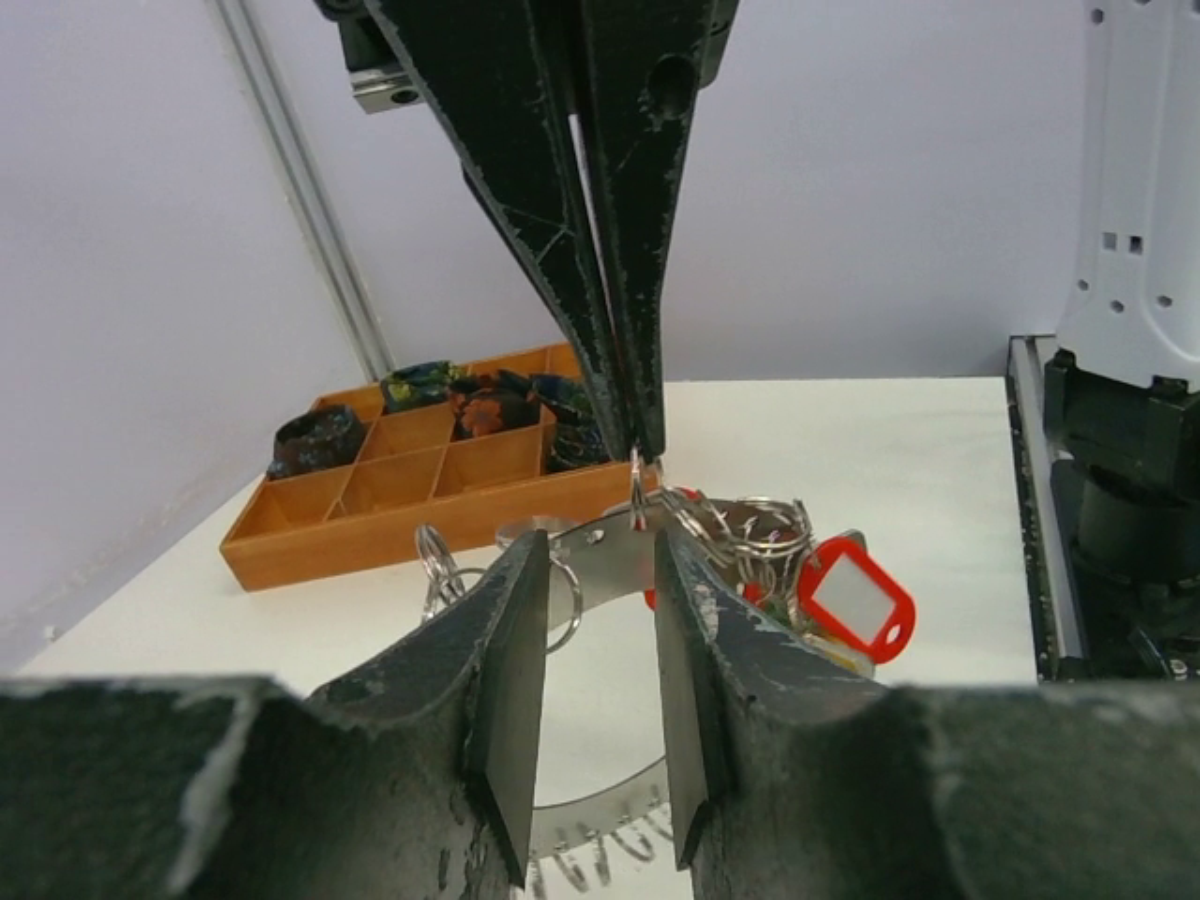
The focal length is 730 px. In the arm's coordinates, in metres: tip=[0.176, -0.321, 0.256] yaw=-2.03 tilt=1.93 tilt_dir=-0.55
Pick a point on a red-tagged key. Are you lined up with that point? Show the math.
Red-tagged key: at (852, 599)
Spot straight below the gripper: (599, 543)
Error right in the image ≈ 0.055 m
Error up in the image ≈ 0.025 m (as if seen from straight overhead; perspective puts the point's pixel below the landing spot)
Image right, in the arm's axes = (cos(yaw), sin(yaw)) = (cos(-2.03), sin(-2.03)) = (-0.443, -0.896)
Image up, in the arm's axes = (-sin(yaw), cos(yaw)) = (0.896, -0.443)
Move = error right × image right + error up × image up = 0.055 × (-0.443, -0.896) + 0.025 × (0.896, -0.443) = (-0.002, -0.060) m
New position = tip + move = (0.176, -0.321) + (-0.002, -0.060) = (0.174, -0.381) m
Length of the move = √((-0.002)² + (-0.060)²) = 0.060 m
Lined up (within 0.02 m)? 0.060 ≥ 0.02, so no
